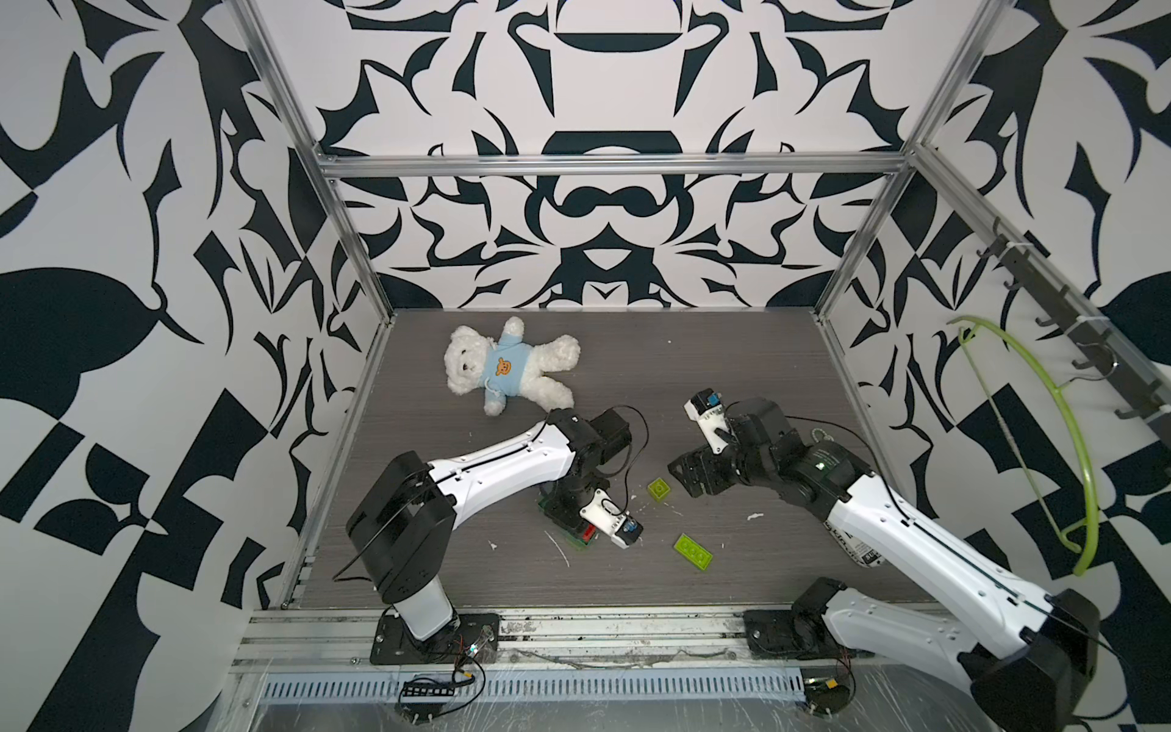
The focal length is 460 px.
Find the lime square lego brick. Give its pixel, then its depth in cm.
(658, 488), 90.2 cm
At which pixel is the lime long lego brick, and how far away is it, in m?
(690, 549), 0.842 m
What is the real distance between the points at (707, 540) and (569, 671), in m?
0.322
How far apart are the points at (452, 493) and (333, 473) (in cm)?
68.1
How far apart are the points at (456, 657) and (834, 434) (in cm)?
84.2
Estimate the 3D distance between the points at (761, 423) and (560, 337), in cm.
52.0
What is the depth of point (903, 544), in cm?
46.7
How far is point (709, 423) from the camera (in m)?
0.703
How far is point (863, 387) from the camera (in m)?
1.111
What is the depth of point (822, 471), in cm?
53.1
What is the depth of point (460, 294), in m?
1.232
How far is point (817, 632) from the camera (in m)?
0.659
